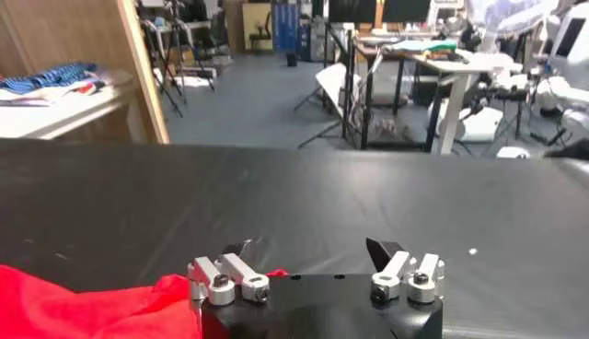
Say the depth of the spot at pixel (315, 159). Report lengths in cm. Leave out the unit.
54.0

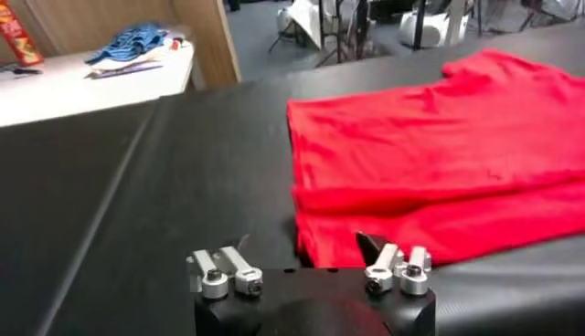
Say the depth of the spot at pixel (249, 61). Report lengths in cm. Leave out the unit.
313.7

